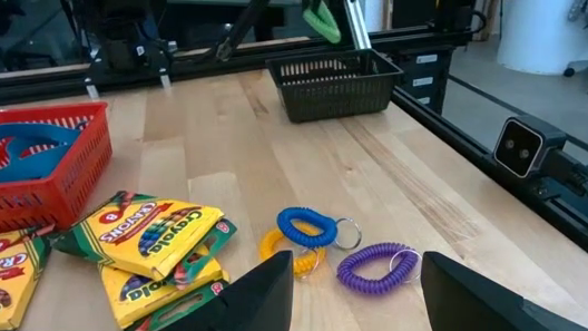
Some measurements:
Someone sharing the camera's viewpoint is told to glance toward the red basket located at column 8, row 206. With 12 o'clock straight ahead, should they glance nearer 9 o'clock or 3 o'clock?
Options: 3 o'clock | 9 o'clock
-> 9 o'clock
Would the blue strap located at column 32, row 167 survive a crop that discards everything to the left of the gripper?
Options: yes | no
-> no
